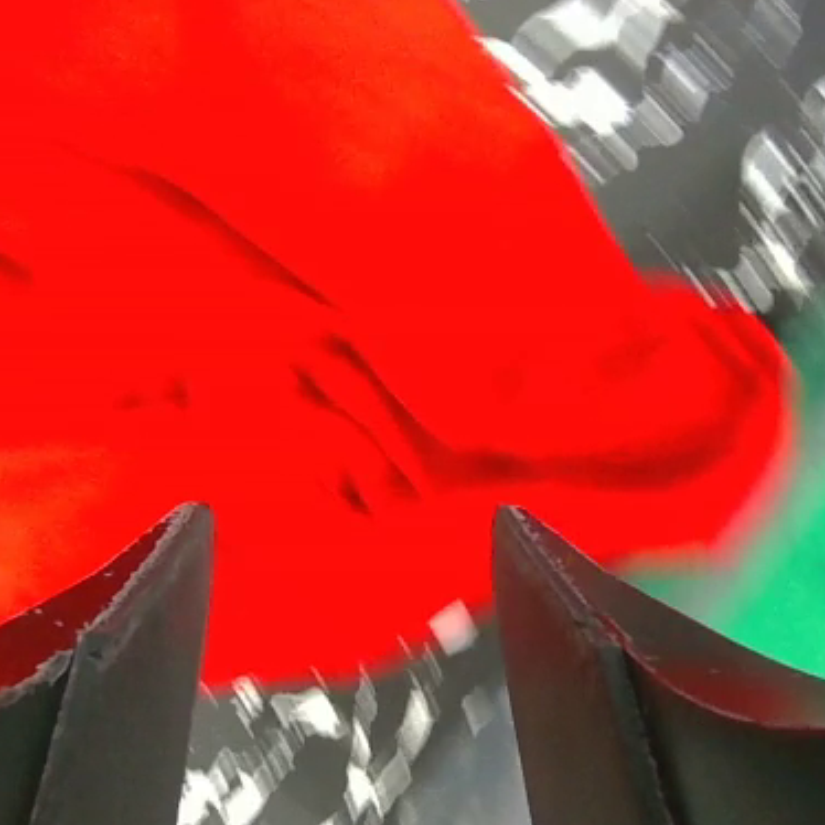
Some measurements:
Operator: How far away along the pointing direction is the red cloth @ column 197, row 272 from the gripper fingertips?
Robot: 12.4 centimetres.
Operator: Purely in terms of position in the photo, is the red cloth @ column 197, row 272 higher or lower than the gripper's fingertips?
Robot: Higher.
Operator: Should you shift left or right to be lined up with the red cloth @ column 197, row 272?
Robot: Left.
